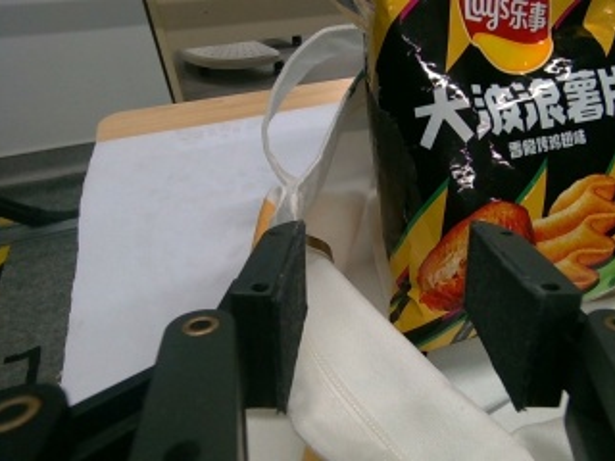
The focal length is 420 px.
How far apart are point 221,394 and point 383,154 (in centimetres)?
14.9

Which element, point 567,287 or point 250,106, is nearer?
point 567,287

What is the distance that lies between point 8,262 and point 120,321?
1.125 m

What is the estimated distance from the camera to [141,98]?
1.371m

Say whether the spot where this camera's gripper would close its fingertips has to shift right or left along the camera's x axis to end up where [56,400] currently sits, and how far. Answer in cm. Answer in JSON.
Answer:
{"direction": "left", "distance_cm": 5.3}

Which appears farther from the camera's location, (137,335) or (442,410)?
(137,335)

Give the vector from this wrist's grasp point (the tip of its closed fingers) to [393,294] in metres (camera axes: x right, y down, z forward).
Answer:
(0.023, 0.026, 0.097)

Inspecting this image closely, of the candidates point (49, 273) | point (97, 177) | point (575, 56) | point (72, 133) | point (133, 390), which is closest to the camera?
point (133, 390)

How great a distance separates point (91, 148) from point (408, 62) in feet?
4.838

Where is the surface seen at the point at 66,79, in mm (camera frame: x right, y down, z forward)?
(-697, -439, 1265)

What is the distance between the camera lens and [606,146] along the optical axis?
172 mm

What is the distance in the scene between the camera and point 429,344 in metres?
0.193

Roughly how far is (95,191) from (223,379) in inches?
12.63

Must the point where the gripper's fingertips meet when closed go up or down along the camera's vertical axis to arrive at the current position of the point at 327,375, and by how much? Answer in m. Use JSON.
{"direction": "down", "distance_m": 0.049}

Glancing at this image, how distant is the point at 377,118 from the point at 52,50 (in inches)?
52.81

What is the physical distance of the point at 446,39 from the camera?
0.159 meters

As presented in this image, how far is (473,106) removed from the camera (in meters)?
0.159

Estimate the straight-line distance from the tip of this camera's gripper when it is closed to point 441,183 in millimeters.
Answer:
68

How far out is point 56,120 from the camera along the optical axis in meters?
1.329

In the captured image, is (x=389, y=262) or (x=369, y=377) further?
(x=389, y=262)

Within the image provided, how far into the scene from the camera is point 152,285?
26.3 cm

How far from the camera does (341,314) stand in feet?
0.591

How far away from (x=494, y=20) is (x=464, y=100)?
0.140 ft

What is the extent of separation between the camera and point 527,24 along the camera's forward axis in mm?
175

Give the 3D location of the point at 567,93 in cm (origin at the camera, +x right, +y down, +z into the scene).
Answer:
(11.2, -5.9, 16.9)

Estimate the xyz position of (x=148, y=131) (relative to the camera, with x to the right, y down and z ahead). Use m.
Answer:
(-0.153, -0.097, 0.420)

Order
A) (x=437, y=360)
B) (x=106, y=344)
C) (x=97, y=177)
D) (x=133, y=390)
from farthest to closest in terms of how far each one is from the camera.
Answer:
(x=97, y=177)
(x=106, y=344)
(x=437, y=360)
(x=133, y=390)
